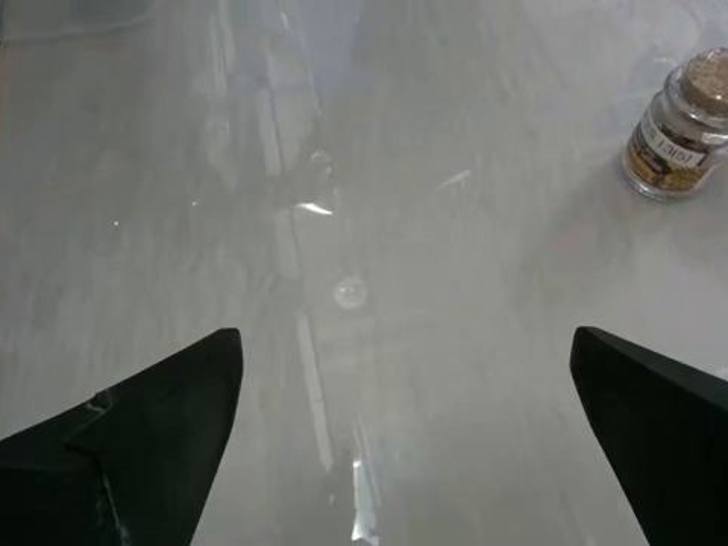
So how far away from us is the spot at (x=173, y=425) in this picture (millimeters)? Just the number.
75
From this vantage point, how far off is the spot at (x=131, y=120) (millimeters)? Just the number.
291
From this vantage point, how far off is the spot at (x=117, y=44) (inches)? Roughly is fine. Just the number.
13
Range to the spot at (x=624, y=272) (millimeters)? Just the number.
220
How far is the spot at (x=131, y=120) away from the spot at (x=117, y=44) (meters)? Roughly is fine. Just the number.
0.07
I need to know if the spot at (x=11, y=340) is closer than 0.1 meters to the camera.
Nope.
